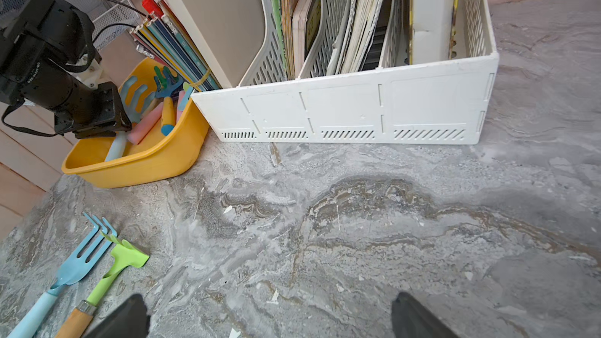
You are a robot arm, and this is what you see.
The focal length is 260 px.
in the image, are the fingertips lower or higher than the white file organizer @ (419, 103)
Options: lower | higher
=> lower
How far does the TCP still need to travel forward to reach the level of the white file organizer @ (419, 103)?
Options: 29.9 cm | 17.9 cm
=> 17.9 cm
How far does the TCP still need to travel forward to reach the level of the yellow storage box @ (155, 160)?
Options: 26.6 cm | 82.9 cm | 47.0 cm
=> 26.6 cm
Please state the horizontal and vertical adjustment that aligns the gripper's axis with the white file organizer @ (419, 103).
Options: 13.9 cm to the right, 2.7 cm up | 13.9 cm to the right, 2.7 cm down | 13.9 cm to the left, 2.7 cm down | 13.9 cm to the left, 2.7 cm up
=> 13.9 cm to the right, 2.7 cm up
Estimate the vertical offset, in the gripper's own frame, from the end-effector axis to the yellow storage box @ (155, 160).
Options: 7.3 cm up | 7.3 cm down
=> 7.3 cm down
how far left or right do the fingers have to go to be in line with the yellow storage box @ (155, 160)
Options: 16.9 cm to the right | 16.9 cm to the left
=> 16.9 cm to the left
